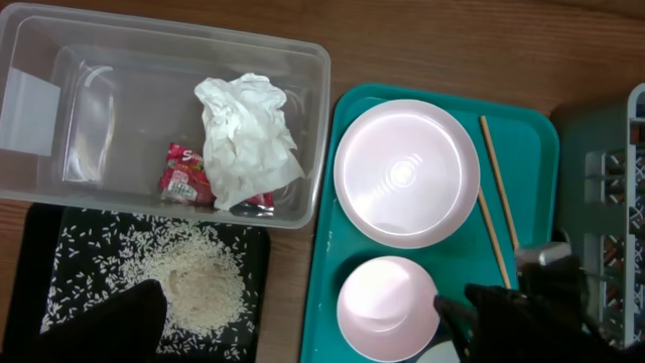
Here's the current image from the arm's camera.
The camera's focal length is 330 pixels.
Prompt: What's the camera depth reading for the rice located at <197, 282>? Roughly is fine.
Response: I'd estimate 396mm.

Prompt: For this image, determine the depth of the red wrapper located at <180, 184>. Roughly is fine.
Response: Looks like 375mm.

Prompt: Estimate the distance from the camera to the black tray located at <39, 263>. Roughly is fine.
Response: Roughly 384mm.

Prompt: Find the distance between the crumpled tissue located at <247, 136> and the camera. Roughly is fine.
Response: Depth: 374mm.

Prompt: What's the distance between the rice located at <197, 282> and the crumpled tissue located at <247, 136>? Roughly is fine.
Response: Straight line: 188mm.

